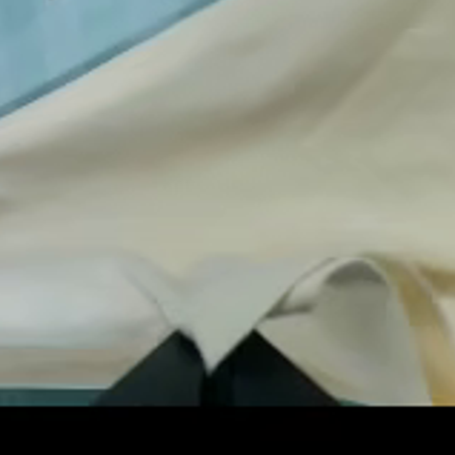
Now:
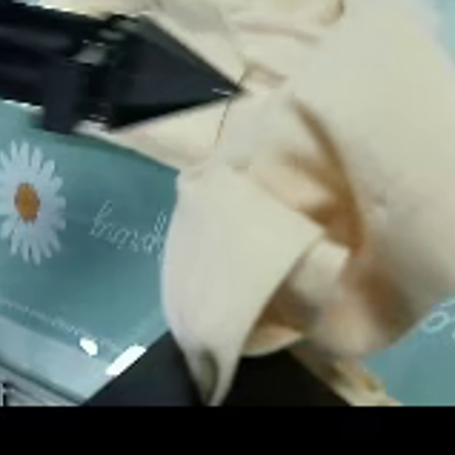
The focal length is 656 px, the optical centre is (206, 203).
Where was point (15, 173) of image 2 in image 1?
out of view
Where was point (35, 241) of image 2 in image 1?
out of view
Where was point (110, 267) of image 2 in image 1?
out of view
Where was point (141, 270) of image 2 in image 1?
out of view
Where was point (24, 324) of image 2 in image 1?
out of view
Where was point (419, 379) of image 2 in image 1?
out of view
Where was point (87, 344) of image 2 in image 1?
out of view
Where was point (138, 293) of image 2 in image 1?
out of view
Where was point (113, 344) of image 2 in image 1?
out of view
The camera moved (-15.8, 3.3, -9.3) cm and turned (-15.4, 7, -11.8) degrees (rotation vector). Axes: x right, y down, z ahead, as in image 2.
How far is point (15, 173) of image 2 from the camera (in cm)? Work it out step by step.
Same point in image 1: out of view, so can't triangulate
Estimated depth: about 66.0 cm
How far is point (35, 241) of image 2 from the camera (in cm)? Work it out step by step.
Same point in image 1: out of view, so can't triangulate
Estimated depth: about 65.5 cm
